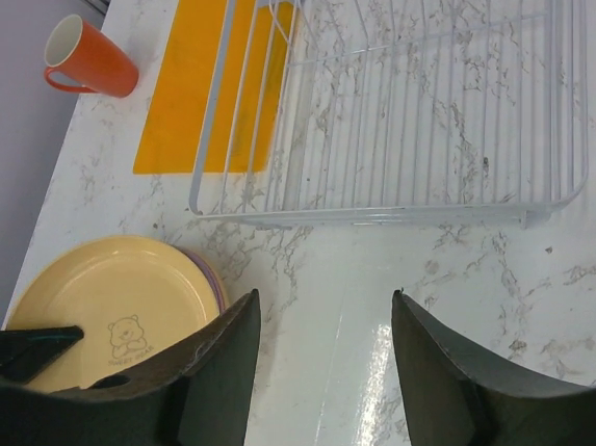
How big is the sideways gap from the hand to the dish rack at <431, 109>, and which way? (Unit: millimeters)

right by 105 mm

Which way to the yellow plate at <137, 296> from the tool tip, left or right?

left

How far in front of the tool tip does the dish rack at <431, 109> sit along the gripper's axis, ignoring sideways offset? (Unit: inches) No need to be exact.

11 in

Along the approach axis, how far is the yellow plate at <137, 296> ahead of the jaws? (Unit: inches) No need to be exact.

6 in

